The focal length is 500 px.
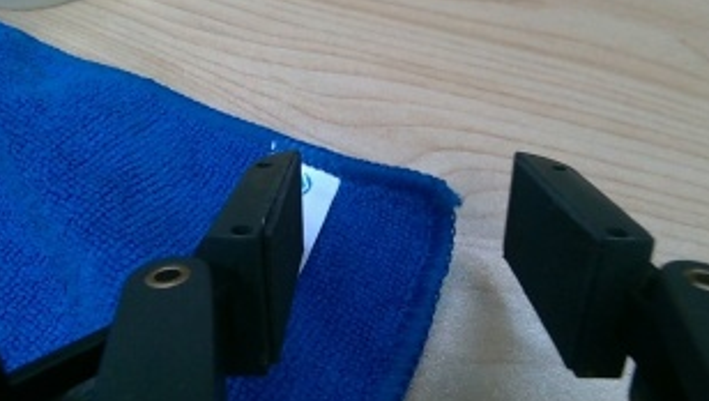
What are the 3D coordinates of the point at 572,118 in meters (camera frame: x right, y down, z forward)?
(0.062, -0.023, 0.140)

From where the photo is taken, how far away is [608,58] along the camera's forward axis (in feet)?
0.493

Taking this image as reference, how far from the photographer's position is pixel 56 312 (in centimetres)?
11.3

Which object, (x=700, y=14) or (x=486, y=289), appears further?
(x=700, y=14)

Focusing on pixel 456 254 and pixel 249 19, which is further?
pixel 249 19

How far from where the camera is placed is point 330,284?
114mm

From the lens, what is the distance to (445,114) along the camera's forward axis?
141 mm

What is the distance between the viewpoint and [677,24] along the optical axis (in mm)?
157

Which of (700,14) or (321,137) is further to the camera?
(700,14)

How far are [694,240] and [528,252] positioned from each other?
62 millimetres

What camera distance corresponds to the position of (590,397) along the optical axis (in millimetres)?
106

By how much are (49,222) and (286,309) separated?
2.97 inches

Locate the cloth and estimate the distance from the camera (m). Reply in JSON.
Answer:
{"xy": [51, 164], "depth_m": 0.129}

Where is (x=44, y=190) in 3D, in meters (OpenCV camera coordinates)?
(-0.077, -0.003, 0.126)

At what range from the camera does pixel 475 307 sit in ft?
0.378

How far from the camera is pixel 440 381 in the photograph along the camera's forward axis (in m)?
0.108

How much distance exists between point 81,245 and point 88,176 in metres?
0.019

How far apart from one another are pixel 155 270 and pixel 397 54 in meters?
0.109

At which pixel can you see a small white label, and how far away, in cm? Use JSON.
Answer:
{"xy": [318, 201], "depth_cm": 12.4}
